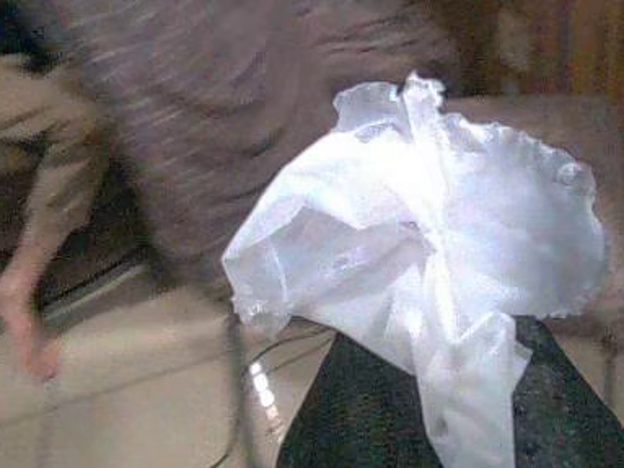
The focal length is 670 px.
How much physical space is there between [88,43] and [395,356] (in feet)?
1.929

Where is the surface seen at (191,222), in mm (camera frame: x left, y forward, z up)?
(110, 636, 11)

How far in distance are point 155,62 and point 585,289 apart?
0.572m

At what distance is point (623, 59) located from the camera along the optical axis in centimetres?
88.8

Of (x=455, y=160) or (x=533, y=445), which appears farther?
(x=455, y=160)

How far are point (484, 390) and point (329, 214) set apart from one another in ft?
0.085

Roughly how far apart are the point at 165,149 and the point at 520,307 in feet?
1.855

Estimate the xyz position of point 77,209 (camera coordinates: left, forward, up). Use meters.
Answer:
(0.402, 1.199, 0.043)

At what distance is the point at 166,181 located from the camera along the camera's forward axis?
620mm

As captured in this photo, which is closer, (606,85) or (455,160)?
(455,160)

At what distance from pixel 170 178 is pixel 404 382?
0.570 m

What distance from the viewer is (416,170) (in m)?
0.083

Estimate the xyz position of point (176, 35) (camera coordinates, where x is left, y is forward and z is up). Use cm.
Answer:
(12.2, 62.7, 18.3)

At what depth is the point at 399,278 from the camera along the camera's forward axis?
0.074 meters

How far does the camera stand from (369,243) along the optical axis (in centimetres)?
7.6

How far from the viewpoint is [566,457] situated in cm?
6.0

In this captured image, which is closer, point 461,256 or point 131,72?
point 461,256

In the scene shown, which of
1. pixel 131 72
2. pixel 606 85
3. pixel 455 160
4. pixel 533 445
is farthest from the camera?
pixel 606 85

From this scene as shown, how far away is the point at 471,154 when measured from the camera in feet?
0.283

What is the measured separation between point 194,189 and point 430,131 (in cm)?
55.3

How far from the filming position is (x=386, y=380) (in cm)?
6.9

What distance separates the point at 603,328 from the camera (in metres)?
0.579

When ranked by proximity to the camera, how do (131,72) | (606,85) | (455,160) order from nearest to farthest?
(455,160) < (131,72) < (606,85)
